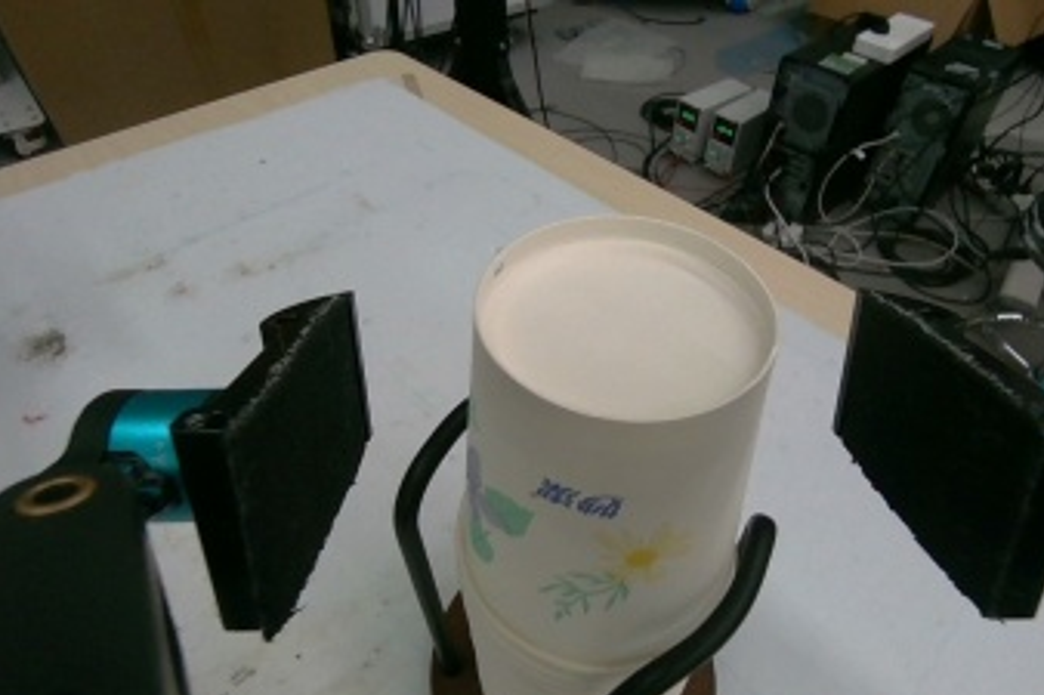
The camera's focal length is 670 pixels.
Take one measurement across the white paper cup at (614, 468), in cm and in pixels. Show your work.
Actual size ≈ 10.3 cm
Edge pixels: (600, 669), (633, 216)
Size in the image = √((633 - 600)² + (669 - 216)²) = 454 px
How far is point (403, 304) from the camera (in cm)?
40.5
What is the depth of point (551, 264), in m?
0.137
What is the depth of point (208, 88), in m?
1.776
